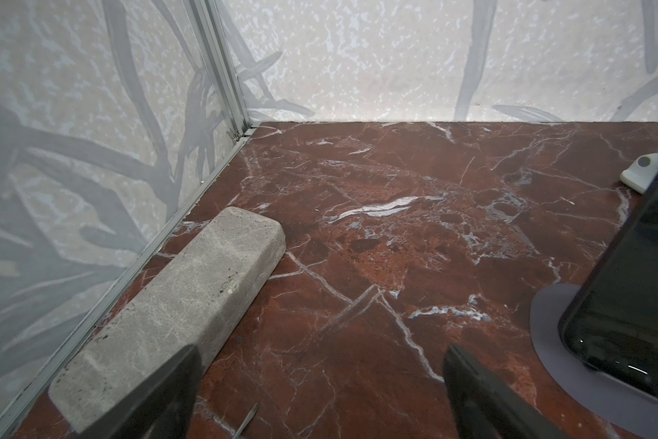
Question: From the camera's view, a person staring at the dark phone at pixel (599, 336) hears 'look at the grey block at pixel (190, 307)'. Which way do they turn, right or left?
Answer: Left.

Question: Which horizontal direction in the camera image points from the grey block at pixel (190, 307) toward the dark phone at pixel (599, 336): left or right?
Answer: Right.

